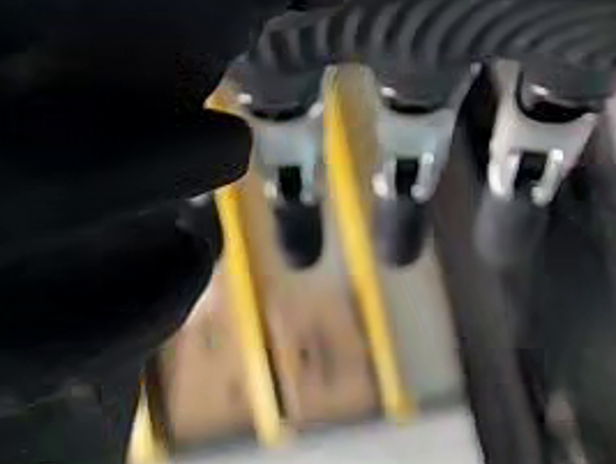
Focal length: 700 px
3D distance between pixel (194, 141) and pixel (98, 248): 14 mm
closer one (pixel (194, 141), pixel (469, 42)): Pixel (194, 141)
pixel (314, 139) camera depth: 140 mm
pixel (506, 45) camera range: 112 mm
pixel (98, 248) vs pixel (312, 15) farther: Pixel (312, 15)
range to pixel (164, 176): 67 mm
